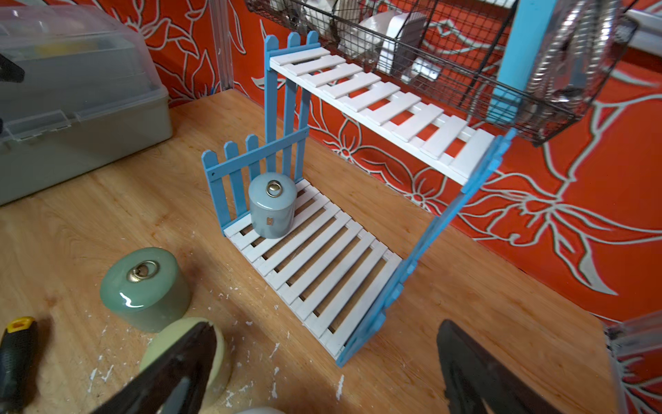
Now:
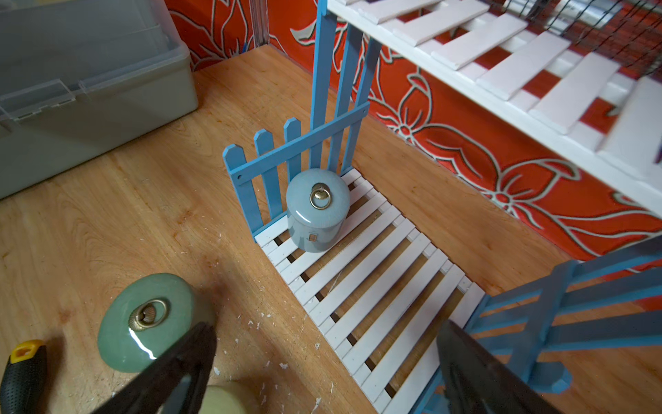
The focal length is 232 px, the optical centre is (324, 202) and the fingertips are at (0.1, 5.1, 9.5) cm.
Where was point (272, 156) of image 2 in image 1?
[237, 160]
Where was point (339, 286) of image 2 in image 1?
[292, 262]
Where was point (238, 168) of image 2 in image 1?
[212, 167]
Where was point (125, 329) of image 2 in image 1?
[124, 281]
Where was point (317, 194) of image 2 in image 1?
[271, 187]
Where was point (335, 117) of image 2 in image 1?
[284, 136]
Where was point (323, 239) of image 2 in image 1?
[278, 227]
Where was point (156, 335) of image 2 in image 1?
[149, 284]
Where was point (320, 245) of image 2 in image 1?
[277, 233]
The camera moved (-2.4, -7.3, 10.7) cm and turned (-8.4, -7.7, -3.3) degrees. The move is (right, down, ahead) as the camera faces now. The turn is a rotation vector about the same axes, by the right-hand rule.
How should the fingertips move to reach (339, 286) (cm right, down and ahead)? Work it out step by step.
In image 1: (292, 262)
Lens distortion: small
Corrected for the turn = (292, 262) rotated by (8.4, 7.7, 3.3) degrees = (322, 225)
Shift in y = 225 - 286 = -61 px
Pixels from centre = 225 - 202 = 23 px
Depth = (focal length * move down - pixels from centre * move ahead) / shift = (232 * (-7.3) - 23 * 10.7) / (-61) = (-1693.6 - 246.1) / (-61) = -1939.7 / (-61) = 31.8 cm
Right of the camera ≈ 2.1 cm
Down from the camera ≈ 10.8 cm
Offset = (right, down, depth) - fingertips = (2.1, 10.8, 31.8) - (0.1, 5.1, 9.5) = (2.0, 5.7, 22.3) cm
If I closed now, would that point be between the fingertips? no
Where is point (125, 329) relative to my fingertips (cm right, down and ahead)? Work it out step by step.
In image 1: (124, 281)
Lens distortion: small
Corrected for the turn = (124, 281) rotated by (8.4, 7.7, 3.3) degrees = (175, 230)
Shift in y = 230 - 329 = -99 px
Pixels from centre = 230 - 202 = 28 px
Depth = (focal length * move down - pixels from centre * move ahead) / shift = (232 * (-7.3) - 28 * 10.7) / (-99) = (-1693.6 - 299.6) / (-99) = -1993.2 / (-99) = 20.1 cm
Right of the camera ≈ -17.3 cm
Down from the camera ≈ 10.4 cm
Offset = (right, down, depth) - fingertips = (-17.3, 10.4, 20.1) - (0.1, 5.1, 9.5) = (-17.4, 5.3, 10.6) cm
If I closed now, would that point be between the fingertips? no
